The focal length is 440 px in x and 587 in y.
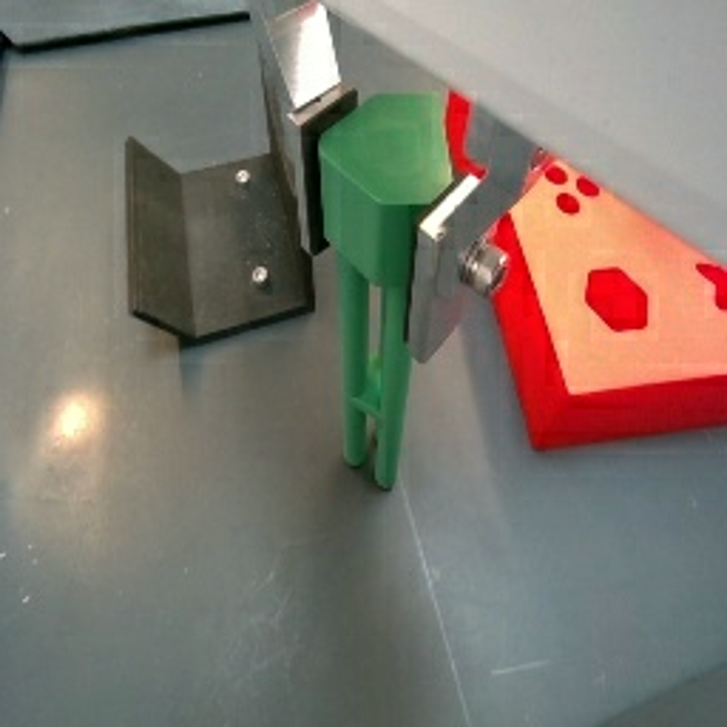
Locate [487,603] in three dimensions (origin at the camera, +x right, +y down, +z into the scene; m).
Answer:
(0.066, 0.090, 0.220)

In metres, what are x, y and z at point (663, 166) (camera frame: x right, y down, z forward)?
(0.043, -0.021, 0.061)

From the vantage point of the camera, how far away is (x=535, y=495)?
0.243 meters

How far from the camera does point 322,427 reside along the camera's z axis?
0.844ft

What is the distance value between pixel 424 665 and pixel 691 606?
0.453 ft

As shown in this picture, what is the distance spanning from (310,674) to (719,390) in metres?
0.236

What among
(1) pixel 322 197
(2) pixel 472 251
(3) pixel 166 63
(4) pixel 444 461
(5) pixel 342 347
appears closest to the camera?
(2) pixel 472 251

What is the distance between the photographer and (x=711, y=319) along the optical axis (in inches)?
9.18

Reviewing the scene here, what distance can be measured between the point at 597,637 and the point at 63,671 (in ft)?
0.830

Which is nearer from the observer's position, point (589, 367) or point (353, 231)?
point (353, 231)

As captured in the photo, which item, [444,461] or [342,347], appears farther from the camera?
[444,461]

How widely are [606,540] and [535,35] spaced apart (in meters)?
0.225

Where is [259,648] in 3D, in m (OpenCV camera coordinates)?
(-0.045, 0.102, 0.209)

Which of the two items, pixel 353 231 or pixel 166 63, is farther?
pixel 166 63

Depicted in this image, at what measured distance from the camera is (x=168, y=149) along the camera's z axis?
1.168ft

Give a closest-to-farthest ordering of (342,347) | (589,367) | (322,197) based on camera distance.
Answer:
1. (322,197)
2. (342,347)
3. (589,367)

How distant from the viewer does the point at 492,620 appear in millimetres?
216

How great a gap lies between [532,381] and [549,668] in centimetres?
10.9

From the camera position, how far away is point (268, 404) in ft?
0.860

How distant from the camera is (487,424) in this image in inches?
10.24

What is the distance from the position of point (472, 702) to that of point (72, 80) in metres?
0.472

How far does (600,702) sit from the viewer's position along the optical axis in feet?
0.665

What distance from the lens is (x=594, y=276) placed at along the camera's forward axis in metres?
0.248
